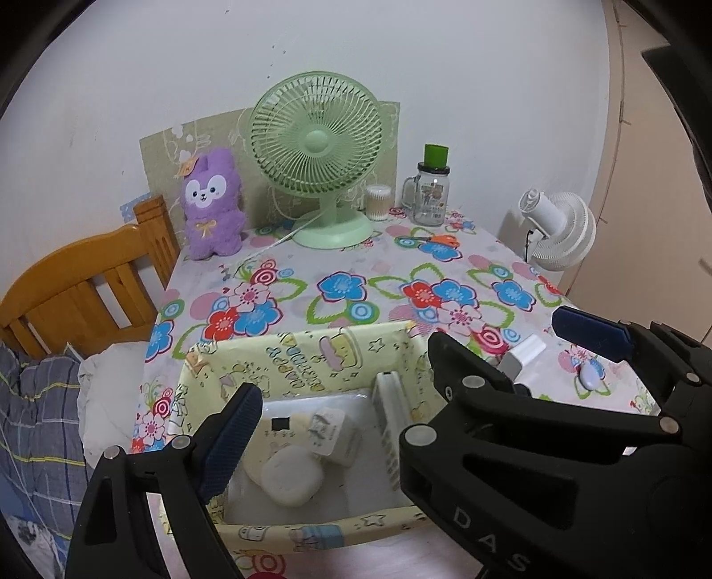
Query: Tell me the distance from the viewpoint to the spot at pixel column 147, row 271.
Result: It's roughly 21.1 inches from the lens.
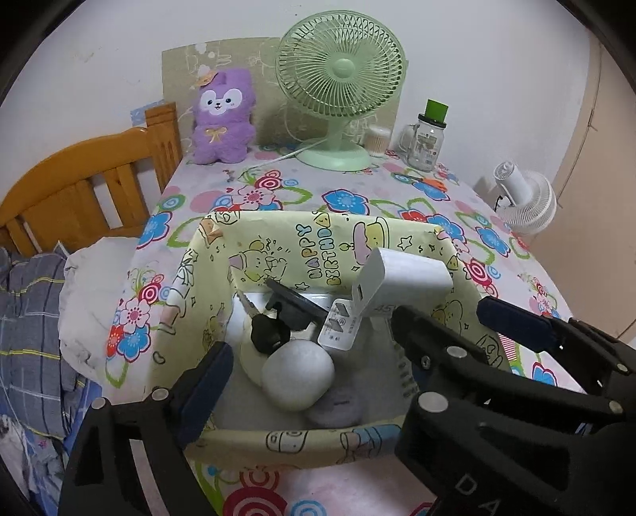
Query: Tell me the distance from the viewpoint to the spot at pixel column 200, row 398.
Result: It's roughly 2.9 inches from the lens.
